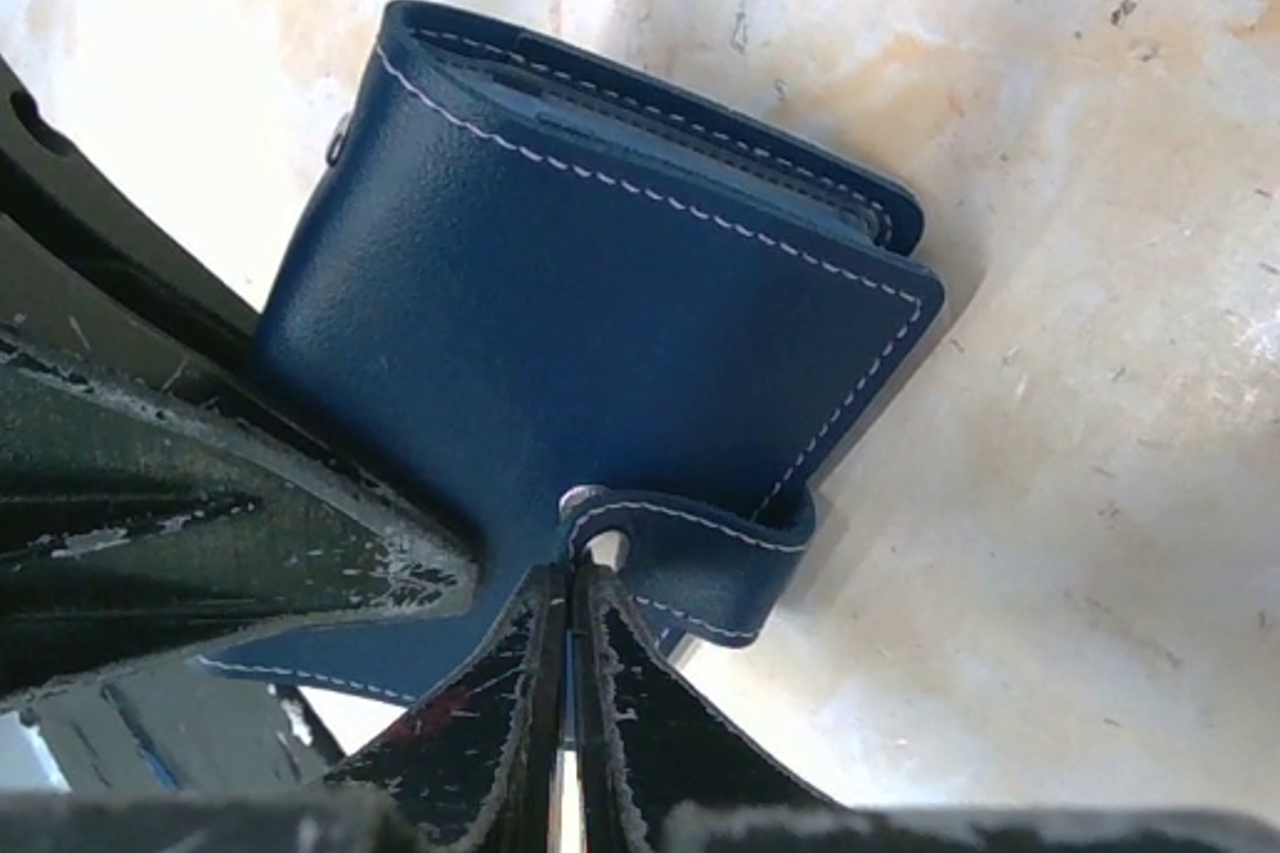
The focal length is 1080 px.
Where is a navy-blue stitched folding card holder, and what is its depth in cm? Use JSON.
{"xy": [605, 302], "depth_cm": 12.7}
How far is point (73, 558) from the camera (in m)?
0.131
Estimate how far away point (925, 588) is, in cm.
14.7
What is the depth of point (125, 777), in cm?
31.8
